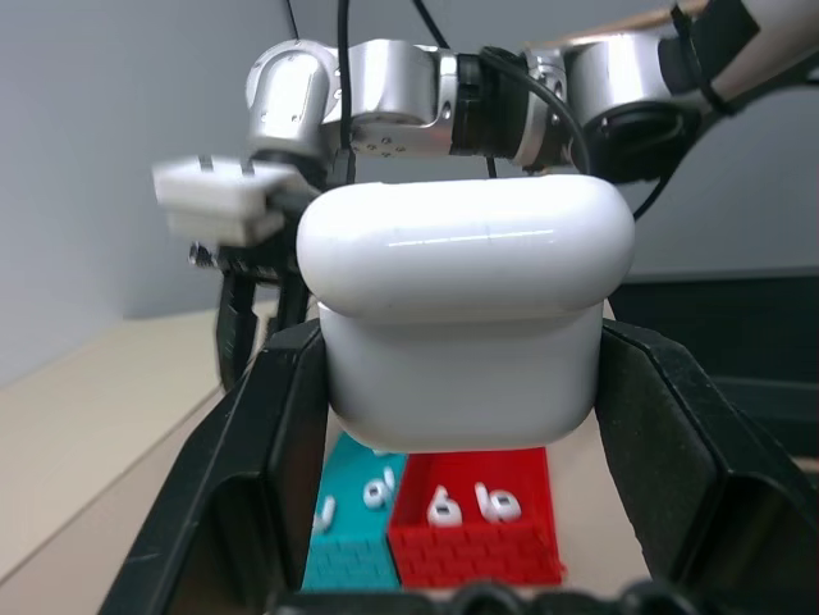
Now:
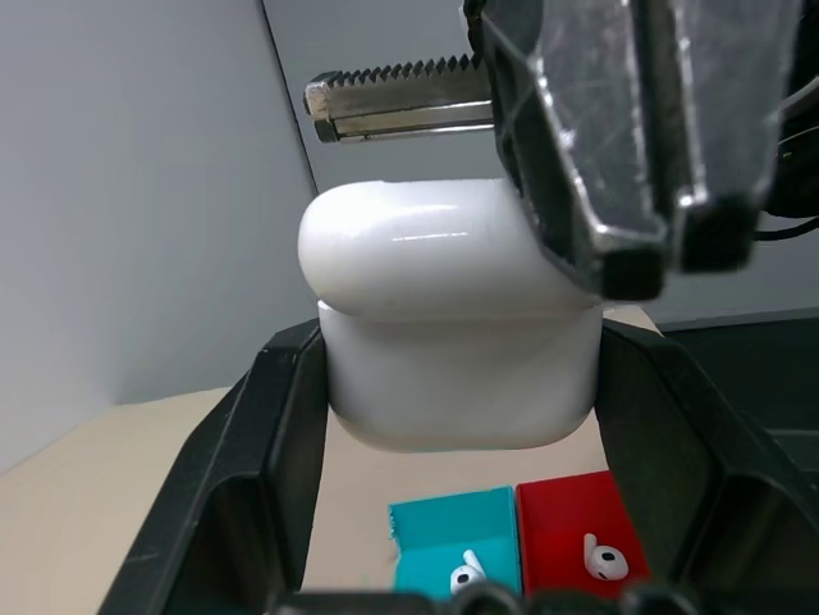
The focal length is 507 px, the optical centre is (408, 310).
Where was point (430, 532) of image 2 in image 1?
hidden
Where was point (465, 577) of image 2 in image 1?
hidden
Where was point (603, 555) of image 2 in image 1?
hidden
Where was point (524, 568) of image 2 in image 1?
hidden
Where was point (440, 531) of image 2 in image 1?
hidden
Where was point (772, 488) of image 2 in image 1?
on the gripper
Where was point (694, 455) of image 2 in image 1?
on the gripper
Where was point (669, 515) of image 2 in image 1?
on the gripper
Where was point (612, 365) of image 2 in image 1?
on the gripper
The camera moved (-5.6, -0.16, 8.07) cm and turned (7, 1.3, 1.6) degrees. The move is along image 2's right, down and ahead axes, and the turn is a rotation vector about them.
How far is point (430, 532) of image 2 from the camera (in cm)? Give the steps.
Same point in image 1: hidden, so can't triangulate
Estimated depth ≈ 28.4 cm
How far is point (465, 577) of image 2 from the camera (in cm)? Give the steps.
Same point in image 1: hidden, so can't triangulate
Estimated depth ≈ 24.8 cm
